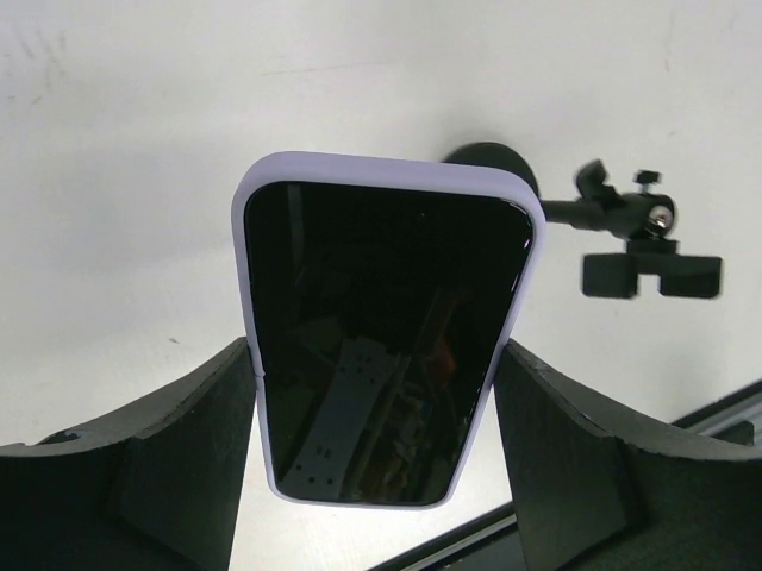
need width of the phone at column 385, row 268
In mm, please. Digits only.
71

